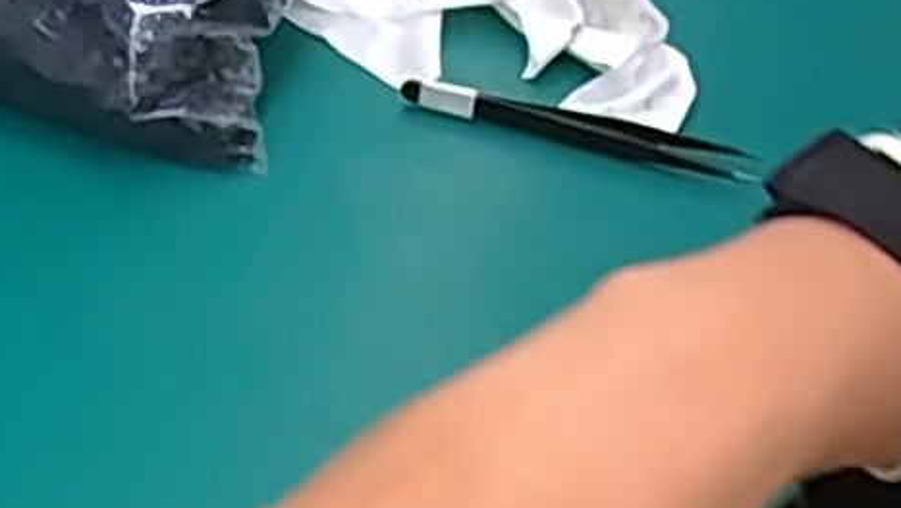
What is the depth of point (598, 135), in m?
0.468
